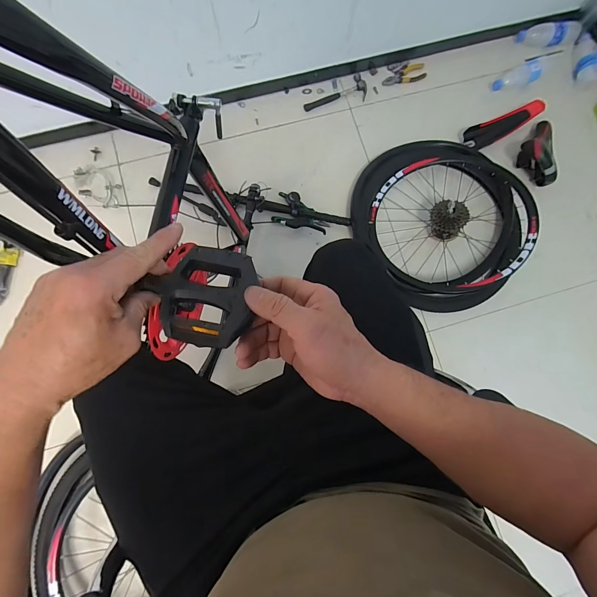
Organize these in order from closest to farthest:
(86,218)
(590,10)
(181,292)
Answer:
1. (86,218)
2. (181,292)
3. (590,10)

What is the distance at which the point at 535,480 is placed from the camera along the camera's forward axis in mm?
242

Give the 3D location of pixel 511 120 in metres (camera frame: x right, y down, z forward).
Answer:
(0.675, -0.564, 1.022)

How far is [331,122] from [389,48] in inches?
11.73

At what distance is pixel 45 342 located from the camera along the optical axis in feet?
0.723

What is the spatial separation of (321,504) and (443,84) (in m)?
1.261

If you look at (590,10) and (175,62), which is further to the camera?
(590,10)

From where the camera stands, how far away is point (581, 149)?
106.1 centimetres

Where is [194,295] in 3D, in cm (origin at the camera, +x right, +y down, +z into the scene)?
(-9.5, -0.2, 29.4)

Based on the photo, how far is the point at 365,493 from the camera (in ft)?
1.092

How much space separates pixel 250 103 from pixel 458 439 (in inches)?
44.79

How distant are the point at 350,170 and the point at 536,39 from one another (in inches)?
29.44

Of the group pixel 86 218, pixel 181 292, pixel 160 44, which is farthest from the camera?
pixel 160 44

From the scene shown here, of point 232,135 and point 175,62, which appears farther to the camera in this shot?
point 232,135

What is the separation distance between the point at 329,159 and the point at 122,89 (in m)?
0.892

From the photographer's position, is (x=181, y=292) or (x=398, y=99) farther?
(x=398, y=99)

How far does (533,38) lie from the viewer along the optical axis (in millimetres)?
1053

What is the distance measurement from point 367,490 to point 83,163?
116.1cm

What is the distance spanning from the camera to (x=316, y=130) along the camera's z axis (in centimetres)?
105.7

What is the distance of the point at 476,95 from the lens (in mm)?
1068

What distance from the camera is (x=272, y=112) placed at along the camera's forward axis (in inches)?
41.65

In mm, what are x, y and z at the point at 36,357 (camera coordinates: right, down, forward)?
(-178, 40, 219)

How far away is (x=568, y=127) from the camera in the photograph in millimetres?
1099
